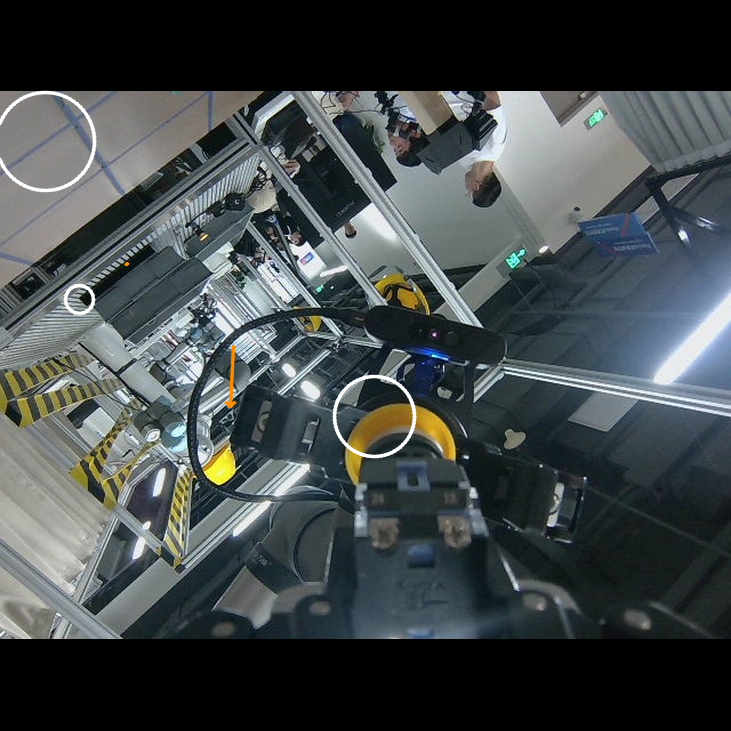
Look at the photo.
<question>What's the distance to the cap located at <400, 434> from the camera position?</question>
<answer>21.9 cm</answer>
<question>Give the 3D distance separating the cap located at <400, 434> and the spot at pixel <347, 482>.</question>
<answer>4.5 cm</answer>
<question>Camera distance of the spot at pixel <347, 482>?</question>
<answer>24.7 cm</answer>
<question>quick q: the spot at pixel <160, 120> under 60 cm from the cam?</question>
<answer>nope</answer>
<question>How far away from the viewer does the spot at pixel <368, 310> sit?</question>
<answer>30.4 cm</answer>
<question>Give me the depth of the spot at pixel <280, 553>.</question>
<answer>45.2 cm</answer>
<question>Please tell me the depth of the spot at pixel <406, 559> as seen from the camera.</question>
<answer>13.1 cm</answer>
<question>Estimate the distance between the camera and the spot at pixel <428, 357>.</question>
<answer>30.2 cm</answer>
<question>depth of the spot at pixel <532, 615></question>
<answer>10.7 cm</answer>
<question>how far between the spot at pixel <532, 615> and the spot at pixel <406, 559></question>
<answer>3.4 cm</answer>
